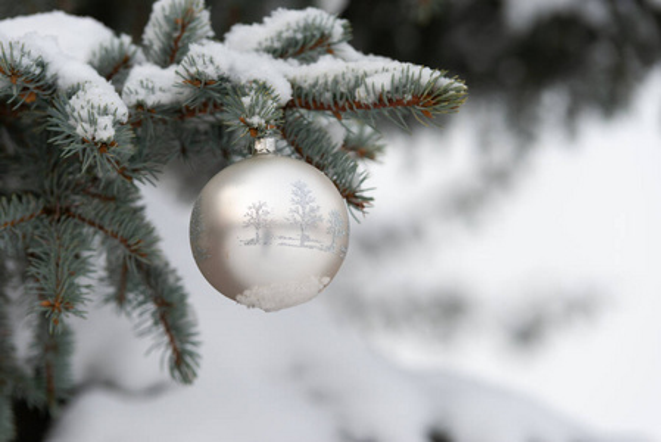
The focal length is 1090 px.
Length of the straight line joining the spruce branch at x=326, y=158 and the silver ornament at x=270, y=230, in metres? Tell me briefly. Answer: Somewhere around 0.08 m.
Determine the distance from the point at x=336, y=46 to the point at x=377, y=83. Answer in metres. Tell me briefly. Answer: Somewhere around 0.09 m.
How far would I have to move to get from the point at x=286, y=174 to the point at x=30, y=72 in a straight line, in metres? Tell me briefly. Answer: Close to 0.14 m.
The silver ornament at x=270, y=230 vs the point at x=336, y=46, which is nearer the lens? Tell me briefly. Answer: The silver ornament at x=270, y=230, it seems.
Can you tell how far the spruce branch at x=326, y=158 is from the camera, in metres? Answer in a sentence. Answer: The depth is 0.59 m.
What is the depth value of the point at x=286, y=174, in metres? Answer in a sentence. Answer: The camera is 0.54 m from the point at x=286, y=174.
